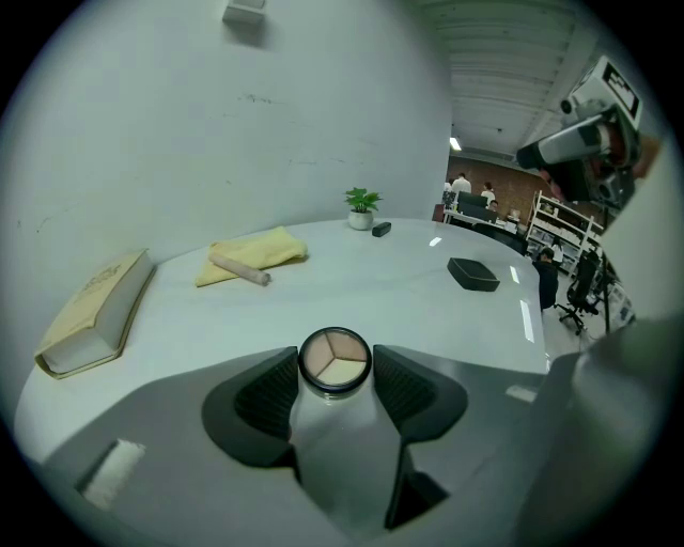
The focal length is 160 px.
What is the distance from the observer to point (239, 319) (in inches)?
5.63

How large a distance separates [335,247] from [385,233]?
0.494ft

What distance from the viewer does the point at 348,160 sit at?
19.31 inches

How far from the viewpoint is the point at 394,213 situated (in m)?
0.846

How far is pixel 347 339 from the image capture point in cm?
11.2

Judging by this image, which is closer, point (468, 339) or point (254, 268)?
point (468, 339)

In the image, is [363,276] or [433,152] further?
[433,152]

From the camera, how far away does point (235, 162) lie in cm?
27.4

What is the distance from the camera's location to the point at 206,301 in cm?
16.0

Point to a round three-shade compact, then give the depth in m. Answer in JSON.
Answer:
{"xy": [333, 358], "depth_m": 0.100}

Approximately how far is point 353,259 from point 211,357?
0.222 meters

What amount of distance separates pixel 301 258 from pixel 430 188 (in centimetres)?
141.2

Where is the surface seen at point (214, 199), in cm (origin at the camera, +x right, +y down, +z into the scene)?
(-26.2, -14.9, 27.4)

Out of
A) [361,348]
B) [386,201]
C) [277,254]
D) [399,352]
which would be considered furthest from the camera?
[386,201]

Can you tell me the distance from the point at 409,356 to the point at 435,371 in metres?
0.020

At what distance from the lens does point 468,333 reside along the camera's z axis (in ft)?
0.427

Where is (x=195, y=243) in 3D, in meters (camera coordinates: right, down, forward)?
(-0.308, -0.057, 0.276)

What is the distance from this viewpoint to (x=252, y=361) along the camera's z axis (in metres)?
0.068
